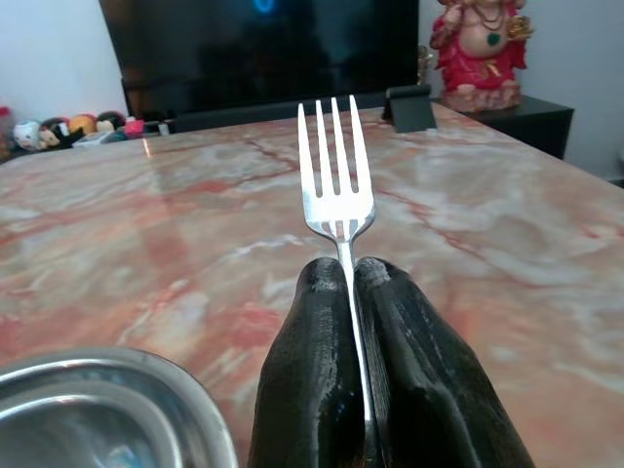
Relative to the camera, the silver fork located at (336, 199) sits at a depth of 13.1 centimetres.
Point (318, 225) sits 12.6 centimetres from the camera.
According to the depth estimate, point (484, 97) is 130.0 centimetres from the camera.
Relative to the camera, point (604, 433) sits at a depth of 16.7 centimetres.
